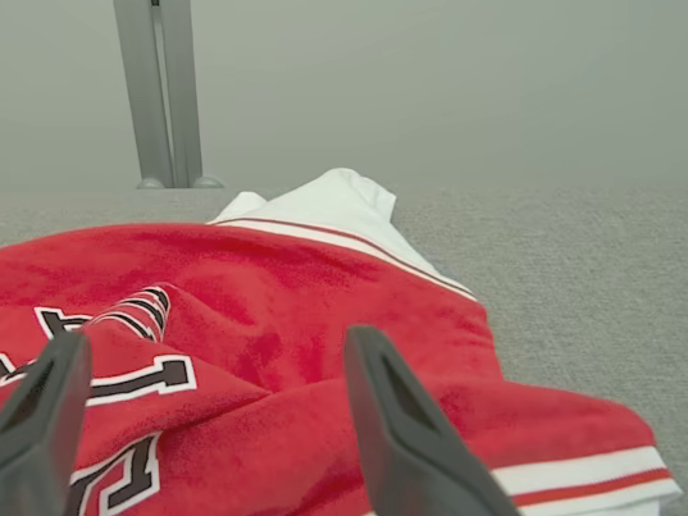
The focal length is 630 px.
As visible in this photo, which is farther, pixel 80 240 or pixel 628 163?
pixel 628 163

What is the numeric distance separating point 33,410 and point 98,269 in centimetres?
19.3

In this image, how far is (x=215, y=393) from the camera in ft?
0.581

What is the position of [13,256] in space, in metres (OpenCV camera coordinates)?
(-0.143, -0.001, 0.253)

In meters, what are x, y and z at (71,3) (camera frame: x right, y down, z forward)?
(-0.271, -0.260, 0.607)

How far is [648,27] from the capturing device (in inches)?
26.64

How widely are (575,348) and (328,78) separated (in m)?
0.456

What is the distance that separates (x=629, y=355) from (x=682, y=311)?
48 millimetres

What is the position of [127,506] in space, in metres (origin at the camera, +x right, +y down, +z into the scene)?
(-0.060, 0.071, 0.168)

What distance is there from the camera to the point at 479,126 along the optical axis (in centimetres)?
71.5

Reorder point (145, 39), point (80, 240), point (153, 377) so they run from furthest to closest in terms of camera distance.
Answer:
point (145, 39) > point (80, 240) > point (153, 377)

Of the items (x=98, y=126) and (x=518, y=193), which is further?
(x=98, y=126)

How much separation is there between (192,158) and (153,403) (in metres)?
0.573

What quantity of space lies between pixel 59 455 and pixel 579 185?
1.387 feet

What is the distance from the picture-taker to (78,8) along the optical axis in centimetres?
61.0

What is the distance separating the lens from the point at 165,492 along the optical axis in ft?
0.562

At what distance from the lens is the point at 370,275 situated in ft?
0.908

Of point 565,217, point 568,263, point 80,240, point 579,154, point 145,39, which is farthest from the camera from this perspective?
point 579,154

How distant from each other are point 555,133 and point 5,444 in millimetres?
715

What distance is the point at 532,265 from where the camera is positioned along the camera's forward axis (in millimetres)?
349

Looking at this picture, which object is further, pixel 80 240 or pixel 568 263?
pixel 568 263

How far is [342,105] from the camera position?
69.0 cm

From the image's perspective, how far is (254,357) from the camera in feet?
0.786
